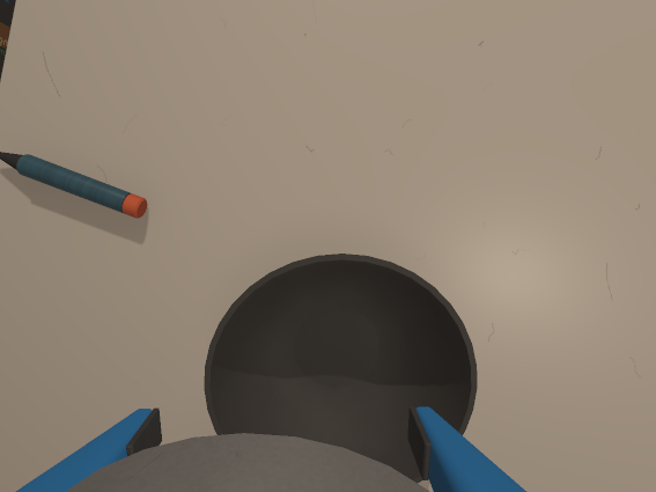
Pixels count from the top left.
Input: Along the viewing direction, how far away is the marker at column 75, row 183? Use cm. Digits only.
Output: 19.9
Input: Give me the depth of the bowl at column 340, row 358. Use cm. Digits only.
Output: 22.6
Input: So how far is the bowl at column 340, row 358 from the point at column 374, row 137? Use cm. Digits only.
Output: 13.8
